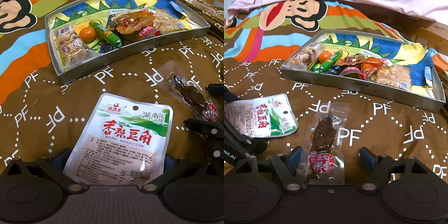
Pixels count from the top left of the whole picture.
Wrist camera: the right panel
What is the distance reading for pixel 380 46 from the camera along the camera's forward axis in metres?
0.36

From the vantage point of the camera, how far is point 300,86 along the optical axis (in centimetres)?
25.0

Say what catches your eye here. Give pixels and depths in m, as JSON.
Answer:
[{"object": "pouch", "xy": [261, 115], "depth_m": 0.175}, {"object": "metal tray", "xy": [364, 86], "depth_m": 0.224}]

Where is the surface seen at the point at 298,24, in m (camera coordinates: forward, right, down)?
(0.388, -0.136, -0.332)

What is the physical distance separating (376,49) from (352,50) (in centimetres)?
7.6

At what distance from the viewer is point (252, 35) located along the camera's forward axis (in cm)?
35.1

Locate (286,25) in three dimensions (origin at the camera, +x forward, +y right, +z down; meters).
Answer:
(0.382, -0.184, -0.334)

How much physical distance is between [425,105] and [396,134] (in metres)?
0.10

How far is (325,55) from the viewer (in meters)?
0.30

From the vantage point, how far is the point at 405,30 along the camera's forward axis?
21.90 inches

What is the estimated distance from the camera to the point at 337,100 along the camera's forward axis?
224mm

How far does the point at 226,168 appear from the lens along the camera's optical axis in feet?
0.36

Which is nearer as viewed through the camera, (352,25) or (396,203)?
(396,203)

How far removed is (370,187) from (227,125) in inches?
5.58

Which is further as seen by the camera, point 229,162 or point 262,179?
point 229,162

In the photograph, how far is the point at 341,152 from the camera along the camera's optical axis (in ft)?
0.50

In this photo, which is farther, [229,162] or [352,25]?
[352,25]

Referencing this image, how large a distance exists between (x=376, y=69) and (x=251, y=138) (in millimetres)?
244
